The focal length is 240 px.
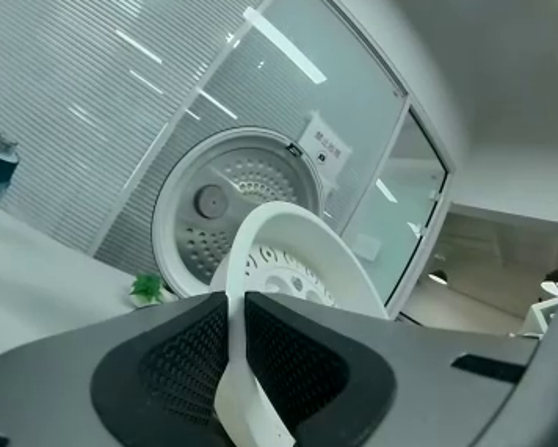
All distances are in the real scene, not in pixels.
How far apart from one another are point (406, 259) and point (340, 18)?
1832 millimetres

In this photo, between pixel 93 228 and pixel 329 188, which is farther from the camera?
pixel 329 188

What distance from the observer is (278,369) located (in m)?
0.093

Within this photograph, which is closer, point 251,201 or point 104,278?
point 251,201

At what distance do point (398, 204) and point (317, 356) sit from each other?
6.102 feet

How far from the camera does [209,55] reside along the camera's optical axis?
2.654 feet

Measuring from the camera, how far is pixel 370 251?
5.523 feet

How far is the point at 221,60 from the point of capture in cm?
83.8

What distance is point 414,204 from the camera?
1825 mm

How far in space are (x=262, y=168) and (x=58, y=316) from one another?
46.4 centimetres

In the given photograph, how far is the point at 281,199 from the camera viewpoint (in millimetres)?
361

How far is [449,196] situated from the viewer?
1984 millimetres

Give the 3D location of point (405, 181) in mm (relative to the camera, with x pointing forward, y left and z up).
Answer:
(1688, -937, 282)

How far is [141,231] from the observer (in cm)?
88.3

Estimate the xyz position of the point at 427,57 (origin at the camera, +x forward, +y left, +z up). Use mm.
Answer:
(1484, -1229, 1220)

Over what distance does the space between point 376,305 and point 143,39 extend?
1.097m

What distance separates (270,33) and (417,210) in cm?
169.8

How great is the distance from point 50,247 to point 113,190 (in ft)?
1.285

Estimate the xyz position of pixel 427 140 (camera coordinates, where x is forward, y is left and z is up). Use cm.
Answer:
(173.8, -121.4, 61.3)

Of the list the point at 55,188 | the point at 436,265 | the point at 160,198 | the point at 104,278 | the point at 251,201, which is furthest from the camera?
the point at 436,265

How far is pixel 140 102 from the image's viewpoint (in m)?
0.738

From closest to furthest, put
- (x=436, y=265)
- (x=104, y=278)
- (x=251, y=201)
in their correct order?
1. (x=251, y=201)
2. (x=104, y=278)
3. (x=436, y=265)

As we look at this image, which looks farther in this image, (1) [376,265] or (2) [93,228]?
(1) [376,265]
